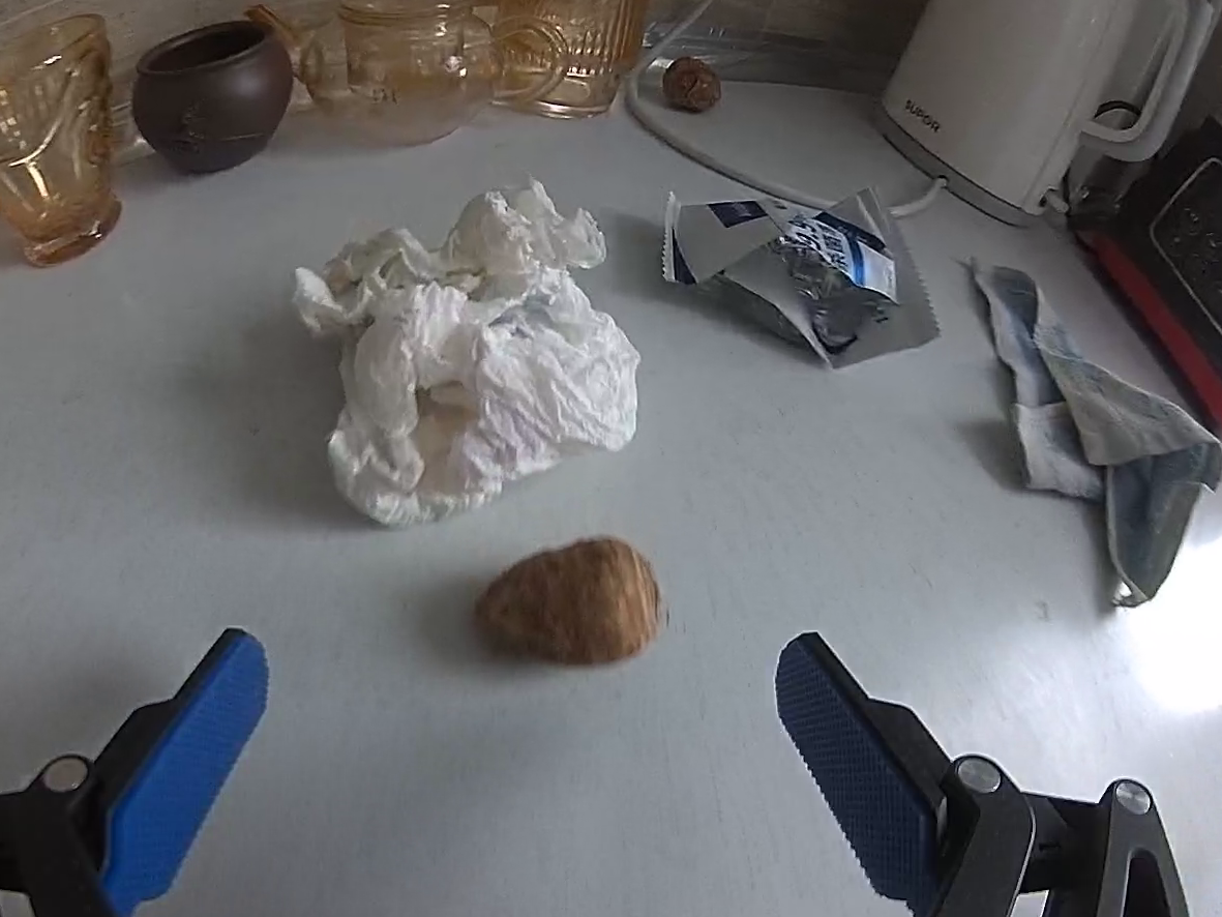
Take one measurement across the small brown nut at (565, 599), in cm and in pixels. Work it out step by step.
True span ≈ 2.5 cm
Endpoints: (551, 550), (585, 663)
Span in pixels = √((585 − 551)² + (663 − 550)²) = 118 px
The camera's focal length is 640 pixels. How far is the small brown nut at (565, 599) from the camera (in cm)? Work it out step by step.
Depth = focal length × true span / span in pixels = 640 × 2.5 / 118 = 13.6 cm
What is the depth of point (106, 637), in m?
0.134
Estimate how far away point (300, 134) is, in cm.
26.1
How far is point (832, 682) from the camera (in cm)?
9.0
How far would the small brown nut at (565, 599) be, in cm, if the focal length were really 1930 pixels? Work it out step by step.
Depth = focal length × true span / span in pixels = 1930 × 2.5 / 118 = 40.9 cm
